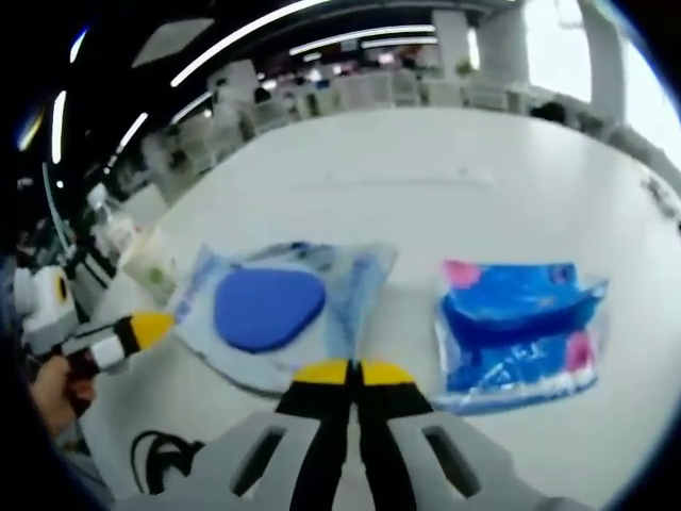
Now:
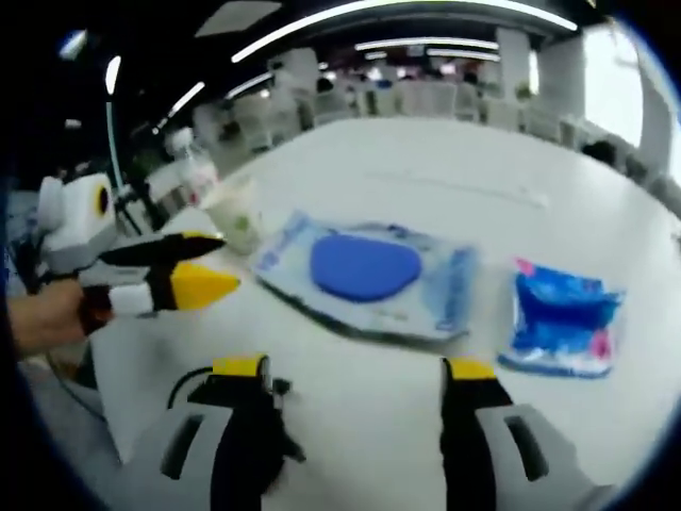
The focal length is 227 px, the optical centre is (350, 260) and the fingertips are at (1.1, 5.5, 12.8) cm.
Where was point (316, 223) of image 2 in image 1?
[222, 258]
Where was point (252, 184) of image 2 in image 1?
[157, 233]
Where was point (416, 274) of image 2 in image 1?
[321, 304]
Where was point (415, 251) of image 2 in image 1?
[317, 275]
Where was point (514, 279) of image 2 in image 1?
[440, 299]
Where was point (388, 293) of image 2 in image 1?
[289, 335]
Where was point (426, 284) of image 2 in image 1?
[328, 317]
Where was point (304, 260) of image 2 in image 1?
[210, 307]
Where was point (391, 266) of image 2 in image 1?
[290, 300]
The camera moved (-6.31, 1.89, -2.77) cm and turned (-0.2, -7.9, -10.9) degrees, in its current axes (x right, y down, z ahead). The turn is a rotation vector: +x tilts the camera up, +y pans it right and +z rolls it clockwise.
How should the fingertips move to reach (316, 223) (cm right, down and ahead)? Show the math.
Same point in image 1: (222, 258)
Lens distortion: too large to triangulate
Estimated depth ≈ 26.5 cm
Right of the camera ≈ -4.1 cm
Down from the camera ≈ -4.4 cm
From the fingertips = (right, down, depth) − fingertips = (-4.1, -4.4, 26.5) − (1.1, 5.5, 12.8) = (-5.2, -9.9, 13.7) cm
Would the fingertips close on that exact spot? no
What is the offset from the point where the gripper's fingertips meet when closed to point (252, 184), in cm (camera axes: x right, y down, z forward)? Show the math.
Same point in image 1: (157, 233)
Lens distortion: too large to triangulate
Estimated depth ≈ 23.5 cm
Right of the camera ≈ -11.4 cm
Down from the camera ≈ -8.7 cm
From the fingertips = (right, down, depth) − fingertips = (-11.4, -8.7, 23.5) − (1.1, 5.5, 12.8) = (-12.5, -14.2, 10.7) cm
Would the fingertips close on that exact spot? no
